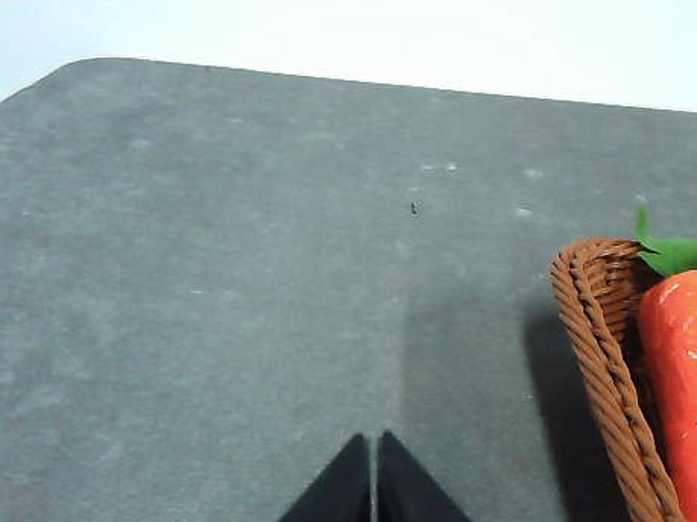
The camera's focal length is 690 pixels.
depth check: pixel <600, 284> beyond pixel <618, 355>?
Yes.
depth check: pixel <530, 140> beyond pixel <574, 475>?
Yes.
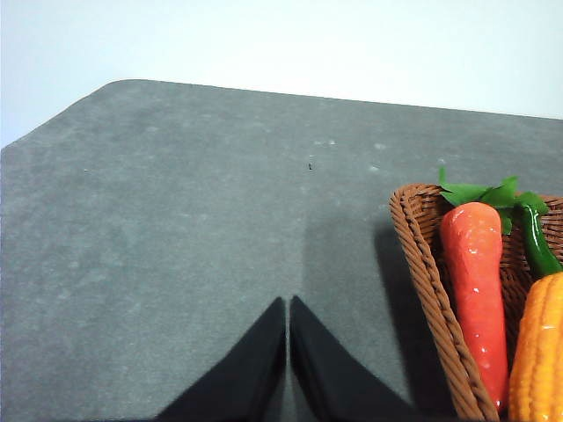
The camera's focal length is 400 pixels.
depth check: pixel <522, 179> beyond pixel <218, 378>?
Yes.
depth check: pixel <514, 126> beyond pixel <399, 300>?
Yes.
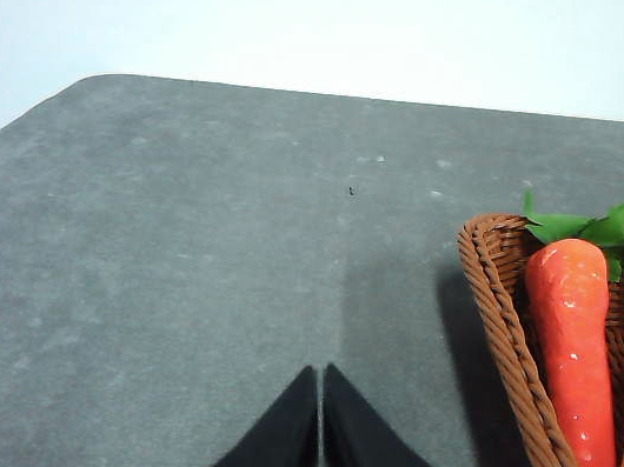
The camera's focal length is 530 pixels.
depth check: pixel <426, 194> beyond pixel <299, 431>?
Yes.
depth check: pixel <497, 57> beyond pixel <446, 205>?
Yes.
